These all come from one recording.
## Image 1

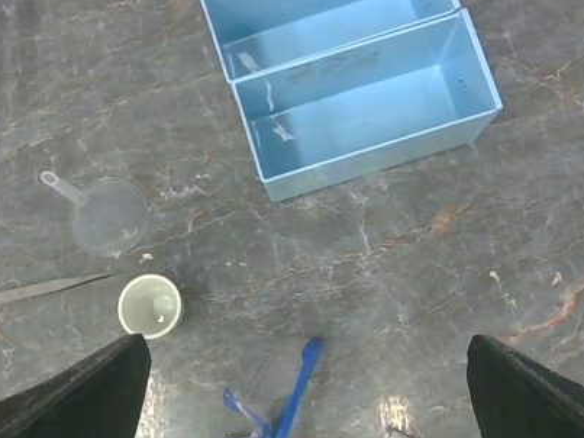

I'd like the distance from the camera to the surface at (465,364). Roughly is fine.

Around 41 centimetres.

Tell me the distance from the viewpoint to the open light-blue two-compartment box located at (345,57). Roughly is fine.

Around 41 centimetres.

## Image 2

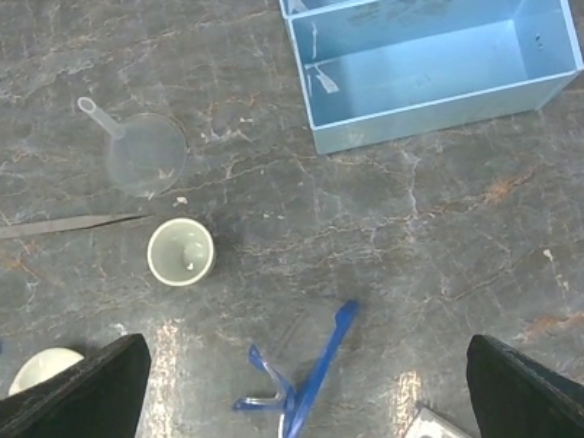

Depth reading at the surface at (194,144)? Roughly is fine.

Around 43 centimetres.

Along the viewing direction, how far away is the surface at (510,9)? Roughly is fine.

Around 41 centimetres.

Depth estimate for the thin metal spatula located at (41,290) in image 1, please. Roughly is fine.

Around 44 centimetres.

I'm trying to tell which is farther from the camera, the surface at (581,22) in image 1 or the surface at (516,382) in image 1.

The surface at (581,22) in image 1.

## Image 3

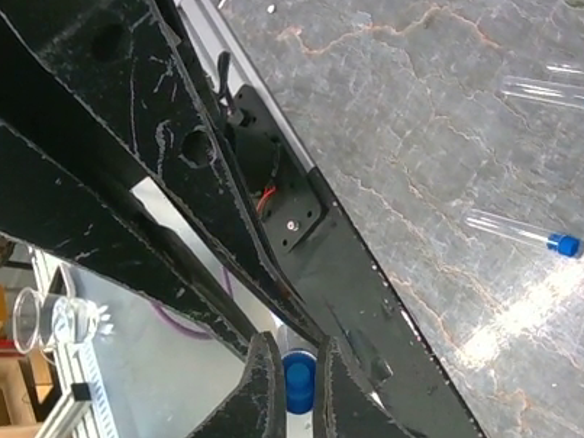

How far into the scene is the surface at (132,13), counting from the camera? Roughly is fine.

Around 10 centimetres.

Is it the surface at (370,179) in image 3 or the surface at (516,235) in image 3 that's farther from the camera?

The surface at (370,179) in image 3.

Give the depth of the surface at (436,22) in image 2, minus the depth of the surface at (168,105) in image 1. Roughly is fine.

-7 centimetres.

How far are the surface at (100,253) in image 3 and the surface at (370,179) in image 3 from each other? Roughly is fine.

Around 39 centimetres.

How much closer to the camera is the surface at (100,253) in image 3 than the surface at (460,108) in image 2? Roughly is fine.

24 centimetres.

